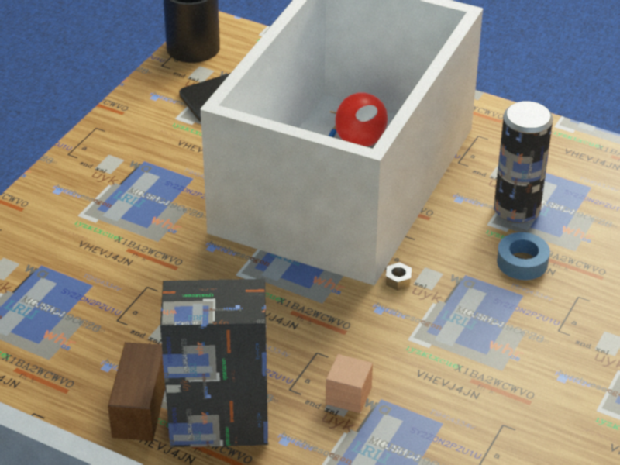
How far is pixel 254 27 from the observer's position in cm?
200.0

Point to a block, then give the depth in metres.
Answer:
(137,392), 1.453 metres

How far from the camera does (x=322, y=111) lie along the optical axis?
1.860 metres

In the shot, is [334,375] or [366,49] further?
[366,49]

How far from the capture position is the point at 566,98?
128.14 inches

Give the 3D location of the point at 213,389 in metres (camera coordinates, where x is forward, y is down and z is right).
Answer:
(1.412, 0.144, -0.089)

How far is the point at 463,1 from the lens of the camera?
11.603 ft

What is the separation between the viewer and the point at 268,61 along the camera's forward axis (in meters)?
1.684

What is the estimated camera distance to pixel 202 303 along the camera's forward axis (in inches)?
54.25

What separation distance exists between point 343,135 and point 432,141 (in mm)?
134

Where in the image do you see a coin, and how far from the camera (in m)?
[366, 113], 1.752 m

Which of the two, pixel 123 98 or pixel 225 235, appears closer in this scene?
pixel 225 235

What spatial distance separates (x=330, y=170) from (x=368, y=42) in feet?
0.985

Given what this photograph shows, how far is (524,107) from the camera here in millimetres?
1649

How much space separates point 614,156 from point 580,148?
0.131ft

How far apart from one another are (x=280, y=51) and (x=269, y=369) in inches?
14.82

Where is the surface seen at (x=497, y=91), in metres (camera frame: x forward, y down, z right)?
(3.273, -0.299, 0.398)

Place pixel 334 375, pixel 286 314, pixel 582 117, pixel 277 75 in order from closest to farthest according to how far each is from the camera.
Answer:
pixel 334 375, pixel 286 314, pixel 277 75, pixel 582 117

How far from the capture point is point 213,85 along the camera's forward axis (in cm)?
189.0
